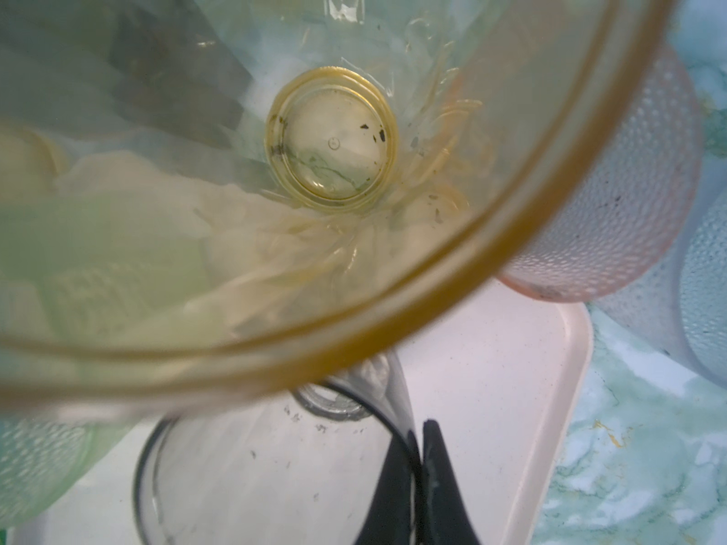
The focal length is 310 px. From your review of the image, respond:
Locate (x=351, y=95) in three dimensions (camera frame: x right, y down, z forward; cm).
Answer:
(-0.4, -8.1, 14.8)

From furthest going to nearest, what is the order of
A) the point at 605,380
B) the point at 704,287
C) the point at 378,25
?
the point at 605,380, the point at 378,25, the point at 704,287

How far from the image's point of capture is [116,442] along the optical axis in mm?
184

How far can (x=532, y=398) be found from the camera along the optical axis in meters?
0.17

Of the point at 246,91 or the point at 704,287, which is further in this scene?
the point at 246,91

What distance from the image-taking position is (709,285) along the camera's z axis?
0.08m

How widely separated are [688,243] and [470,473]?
0.16 meters

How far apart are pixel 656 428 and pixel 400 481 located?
0.676 ft

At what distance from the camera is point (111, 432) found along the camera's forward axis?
0.18 m

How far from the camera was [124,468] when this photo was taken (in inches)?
7.34

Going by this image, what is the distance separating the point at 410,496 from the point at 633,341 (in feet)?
0.57

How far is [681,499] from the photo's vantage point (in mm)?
174

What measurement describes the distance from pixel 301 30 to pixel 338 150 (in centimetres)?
5.2

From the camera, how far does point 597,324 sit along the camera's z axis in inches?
6.24

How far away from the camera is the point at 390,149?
0.496 feet

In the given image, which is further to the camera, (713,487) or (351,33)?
(713,487)

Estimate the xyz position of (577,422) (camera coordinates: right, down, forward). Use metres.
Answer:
(0.130, 0.086, 0.169)

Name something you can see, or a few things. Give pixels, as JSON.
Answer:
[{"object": "smoky grey glass", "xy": [257, 471]}, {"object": "tall amber glass", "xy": [332, 141]}]
